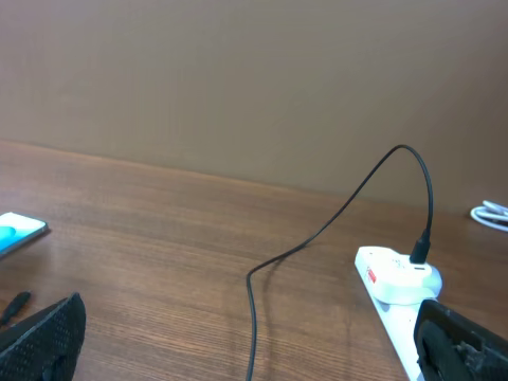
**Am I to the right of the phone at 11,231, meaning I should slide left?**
yes

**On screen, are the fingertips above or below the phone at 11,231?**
below

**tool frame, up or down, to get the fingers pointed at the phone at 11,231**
down

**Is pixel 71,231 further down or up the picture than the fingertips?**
up

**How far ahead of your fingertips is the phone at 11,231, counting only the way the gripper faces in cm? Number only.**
27.2

